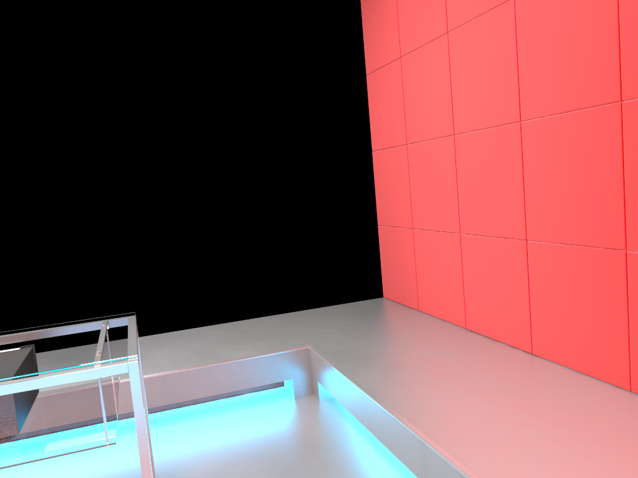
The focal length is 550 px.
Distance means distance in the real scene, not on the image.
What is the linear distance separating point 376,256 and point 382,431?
186 cm

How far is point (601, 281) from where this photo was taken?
6.54ft

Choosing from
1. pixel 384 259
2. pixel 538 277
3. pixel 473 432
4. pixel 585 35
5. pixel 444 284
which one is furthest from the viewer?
pixel 384 259

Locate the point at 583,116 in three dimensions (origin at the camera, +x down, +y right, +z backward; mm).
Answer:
(-442, 950, -1984)

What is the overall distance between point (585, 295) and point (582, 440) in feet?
2.06

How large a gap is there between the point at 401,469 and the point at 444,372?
443mm

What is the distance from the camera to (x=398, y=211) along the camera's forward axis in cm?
344

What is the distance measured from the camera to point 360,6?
3.61 m

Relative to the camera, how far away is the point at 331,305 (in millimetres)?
3686

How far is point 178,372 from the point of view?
2.60m

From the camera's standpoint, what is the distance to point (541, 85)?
2.16 meters

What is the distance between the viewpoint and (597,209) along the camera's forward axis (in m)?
1.97

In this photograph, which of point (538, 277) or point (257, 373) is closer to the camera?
point (538, 277)

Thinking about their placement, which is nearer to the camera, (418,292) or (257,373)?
(257,373)

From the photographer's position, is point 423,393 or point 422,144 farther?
point 422,144

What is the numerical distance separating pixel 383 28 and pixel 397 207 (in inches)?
43.0

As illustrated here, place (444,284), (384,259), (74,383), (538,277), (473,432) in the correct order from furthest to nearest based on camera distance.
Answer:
1. (384,259)
2. (444,284)
3. (74,383)
4. (538,277)
5. (473,432)

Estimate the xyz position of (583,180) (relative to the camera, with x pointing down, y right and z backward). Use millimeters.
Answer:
(-213, 966, -2019)

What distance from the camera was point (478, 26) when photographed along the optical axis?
2.49 metres

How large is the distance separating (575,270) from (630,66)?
75 cm

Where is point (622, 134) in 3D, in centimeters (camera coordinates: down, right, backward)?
(-35, 101, -184)

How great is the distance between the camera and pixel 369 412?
6.92ft

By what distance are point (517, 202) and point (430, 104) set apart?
84 cm
